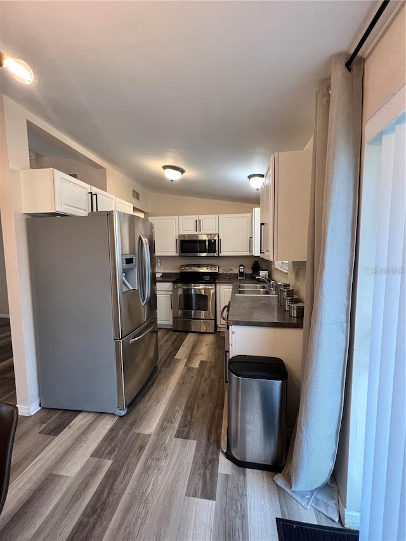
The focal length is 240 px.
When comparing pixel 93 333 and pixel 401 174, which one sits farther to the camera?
pixel 93 333

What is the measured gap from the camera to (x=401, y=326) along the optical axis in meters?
0.89

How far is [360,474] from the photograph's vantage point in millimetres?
1184

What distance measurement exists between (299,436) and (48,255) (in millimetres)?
2245

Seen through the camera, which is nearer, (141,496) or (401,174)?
(401,174)

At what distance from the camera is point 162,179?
365 centimetres

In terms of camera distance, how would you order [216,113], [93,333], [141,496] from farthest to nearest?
1. [93,333]
2. [216,113]
3. [141,496]

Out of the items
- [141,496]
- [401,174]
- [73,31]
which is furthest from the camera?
[141,496]

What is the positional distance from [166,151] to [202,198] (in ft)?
7.29

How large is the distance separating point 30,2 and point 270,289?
3.04 metres

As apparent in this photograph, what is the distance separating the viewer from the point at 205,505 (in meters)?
1.31

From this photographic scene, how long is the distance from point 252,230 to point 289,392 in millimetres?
2682

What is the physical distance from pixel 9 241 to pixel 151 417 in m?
1.92

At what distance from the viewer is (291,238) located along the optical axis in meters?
1.65

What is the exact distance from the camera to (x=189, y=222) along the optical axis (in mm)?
4355

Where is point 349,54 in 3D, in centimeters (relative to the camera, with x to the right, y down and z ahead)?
(66, -97, 105)

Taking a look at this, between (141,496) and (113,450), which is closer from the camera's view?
(141,496)

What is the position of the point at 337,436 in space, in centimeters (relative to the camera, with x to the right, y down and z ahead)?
(70, 86, 123)

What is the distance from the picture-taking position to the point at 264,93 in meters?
1.40

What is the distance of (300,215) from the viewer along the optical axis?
1621 mm

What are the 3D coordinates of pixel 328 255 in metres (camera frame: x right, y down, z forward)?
(0.60, -0.07, 1.11)

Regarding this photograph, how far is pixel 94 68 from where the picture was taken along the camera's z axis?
1.37 m

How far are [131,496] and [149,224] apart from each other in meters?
2.18
